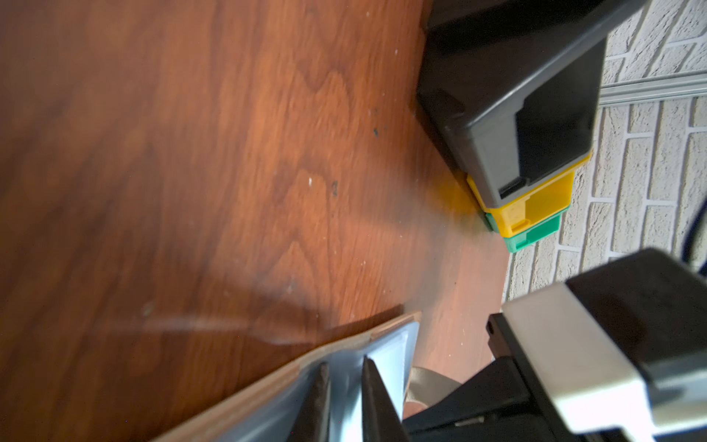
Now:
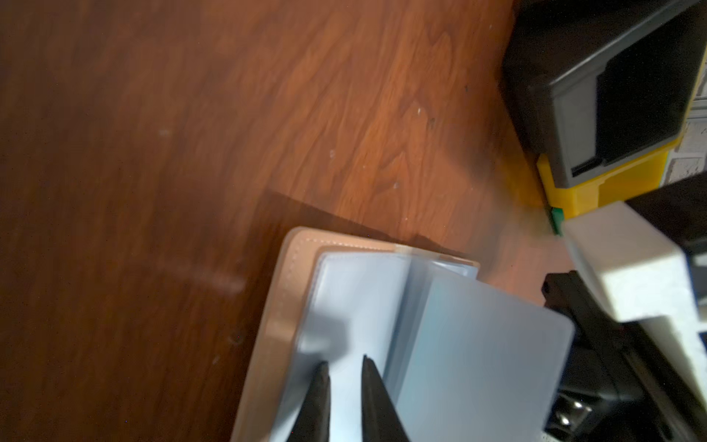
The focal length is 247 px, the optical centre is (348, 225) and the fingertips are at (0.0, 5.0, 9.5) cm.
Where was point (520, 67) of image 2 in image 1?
[436, 97]
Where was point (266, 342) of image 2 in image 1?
out of view
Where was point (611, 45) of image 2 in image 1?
[526, 83]
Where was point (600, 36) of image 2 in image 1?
[513, 71]
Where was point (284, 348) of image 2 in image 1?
out of view
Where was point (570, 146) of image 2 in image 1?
[495, 173]
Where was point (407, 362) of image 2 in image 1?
out of view
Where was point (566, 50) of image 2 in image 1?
[481, 83]
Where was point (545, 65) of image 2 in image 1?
[462, 98]
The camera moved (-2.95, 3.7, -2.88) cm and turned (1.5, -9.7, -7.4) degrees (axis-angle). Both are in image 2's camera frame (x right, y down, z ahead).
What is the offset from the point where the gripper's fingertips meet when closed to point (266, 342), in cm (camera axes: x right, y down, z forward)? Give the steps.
Same point in image 1: out of view, so can't triangulate
Depth by eye ≈ 7.9 cm
Right of the camera ≈ -2.7 cm
Down from the camera ≈ 3.5 cm
Offset = (right, down, depth) − fingertips = (-2.7, 3.5, 7.9) − (0.0, 5.0, 9.5) = (-2.7, -1.5, -1.6) cm
Between the fingers? no
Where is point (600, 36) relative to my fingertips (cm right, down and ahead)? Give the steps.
Same point in image 1: (513, 71)
Lens distortion: small, but non-square pixels can throw off triangulation
Depth by eye ≈ 11.7 cm
Right of the camera ≈ 11.9 cm
Down from the camera ≈ -8.4 cm
Offset = (right, down, depth) − fingertips = (11.9, -8.4, 11.7) − (0.0, 5.0, 9.5) = (11.9, -13.4, 2.2) cm
Between the fingers? no
